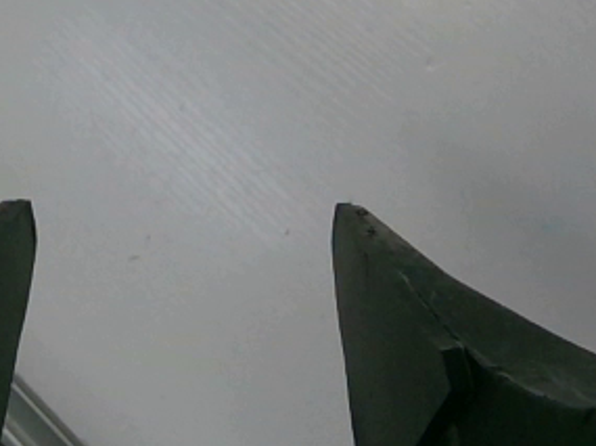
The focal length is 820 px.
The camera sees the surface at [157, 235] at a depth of 403 millimetres.
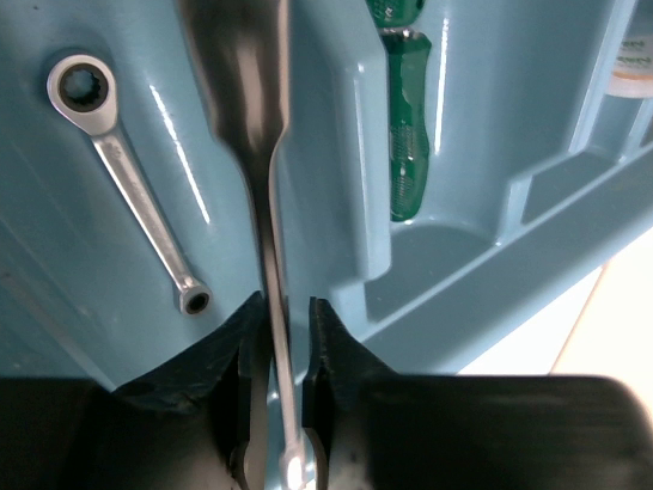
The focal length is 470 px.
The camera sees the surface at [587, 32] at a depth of 191 millimetres.
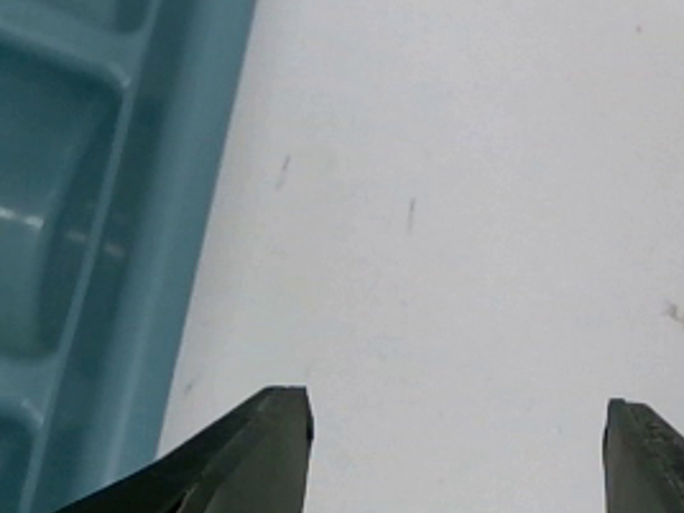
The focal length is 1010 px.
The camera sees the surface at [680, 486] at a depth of 96 millimetres.
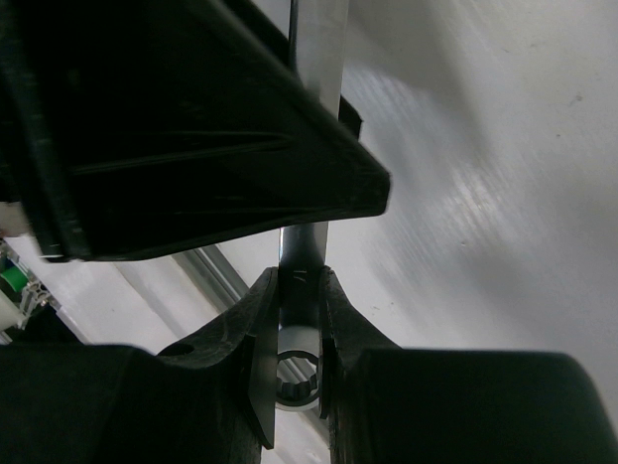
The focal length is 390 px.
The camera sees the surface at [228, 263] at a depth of 324 millimetres.
